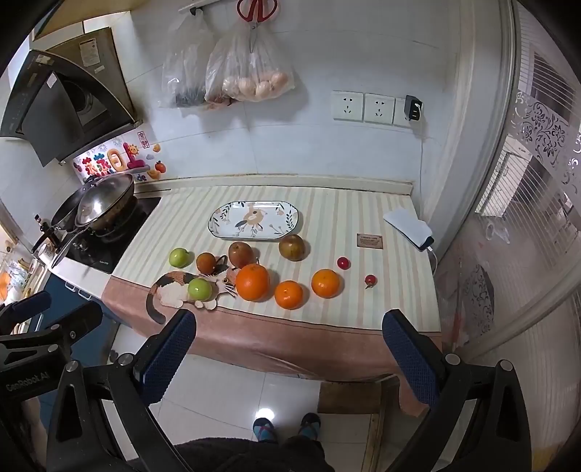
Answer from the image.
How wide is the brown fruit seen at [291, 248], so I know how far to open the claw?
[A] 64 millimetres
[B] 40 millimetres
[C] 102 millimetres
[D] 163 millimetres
A
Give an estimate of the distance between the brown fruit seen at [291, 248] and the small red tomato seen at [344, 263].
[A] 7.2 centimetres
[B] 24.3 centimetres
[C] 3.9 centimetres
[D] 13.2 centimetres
D
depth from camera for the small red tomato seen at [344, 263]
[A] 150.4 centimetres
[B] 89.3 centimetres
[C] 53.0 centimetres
C
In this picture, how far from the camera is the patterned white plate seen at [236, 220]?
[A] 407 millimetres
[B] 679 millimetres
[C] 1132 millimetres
B
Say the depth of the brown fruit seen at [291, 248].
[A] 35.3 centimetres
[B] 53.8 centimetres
B
